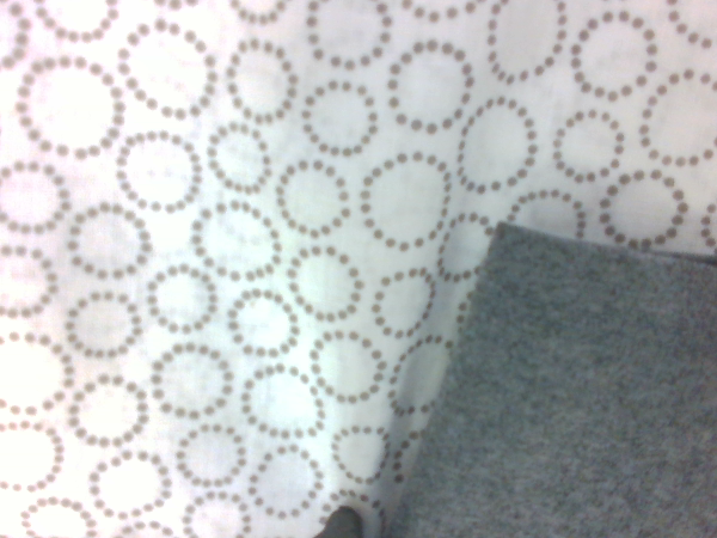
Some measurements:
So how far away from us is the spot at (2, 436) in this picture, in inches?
5.4 inches
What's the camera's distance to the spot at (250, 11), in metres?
0.123 metres
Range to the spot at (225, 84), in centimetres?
12.5 centimetres
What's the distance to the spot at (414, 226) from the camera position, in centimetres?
12.9 centimetres
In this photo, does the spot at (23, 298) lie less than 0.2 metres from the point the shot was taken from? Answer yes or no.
yes
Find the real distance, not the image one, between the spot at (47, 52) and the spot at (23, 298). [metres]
0.044 metres
